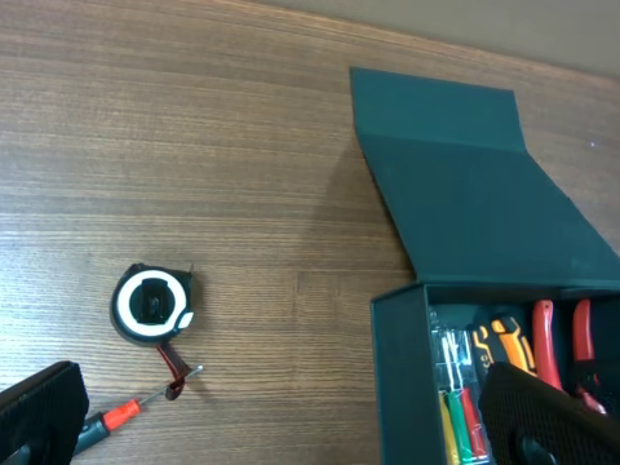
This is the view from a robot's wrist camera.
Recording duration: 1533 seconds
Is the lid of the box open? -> Yes, the lid of the box is open.
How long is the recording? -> 1533 seconds
More than 200 mm between the camera and the tape measure @ (153, 304)? Write 1 for yes and 0 for no. -> 1
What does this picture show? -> An open dark green box of hand tools sits on a wooden surface, with a tape measure and a screwdriver lying to its left and black gripper fingers at the bottom edges.
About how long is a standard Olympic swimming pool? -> A standard Olympic swimming pool is 50 metres long.
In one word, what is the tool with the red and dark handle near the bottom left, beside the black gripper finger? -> Screwdriver
Depth reading at the spot at pixel (208, 103) (mm)? -> 380 mm
In this picture, how far from the camera is the red-handled screwdriver @ (124, 413) (mm)? -> 275 mm
